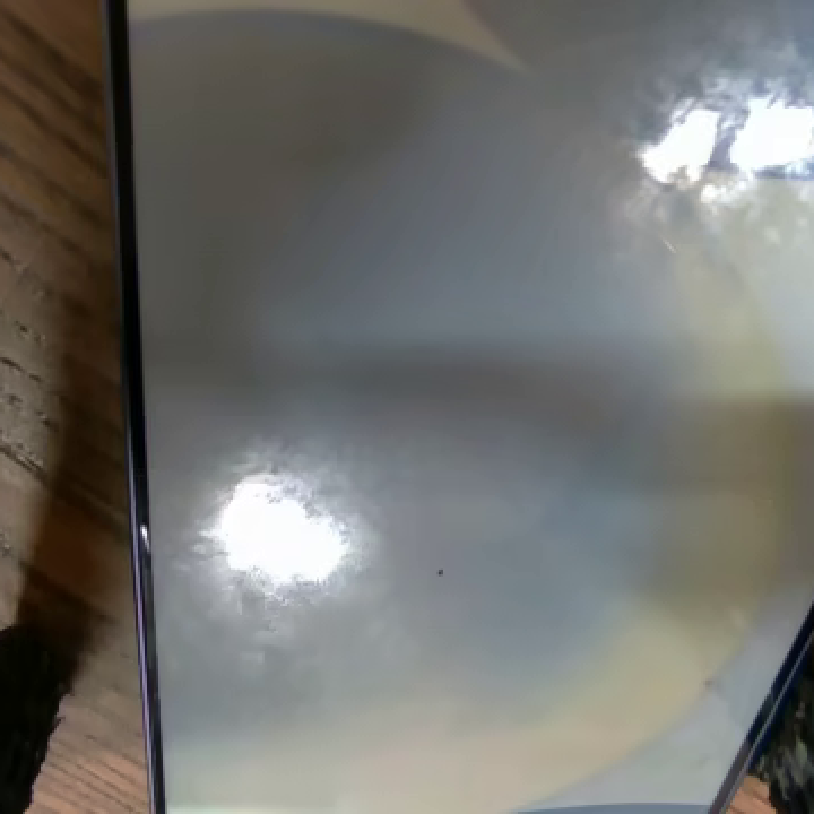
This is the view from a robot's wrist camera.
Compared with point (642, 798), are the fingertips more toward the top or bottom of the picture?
top
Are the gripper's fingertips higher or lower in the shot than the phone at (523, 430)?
lower
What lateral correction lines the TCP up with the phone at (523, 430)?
0.5 inches right
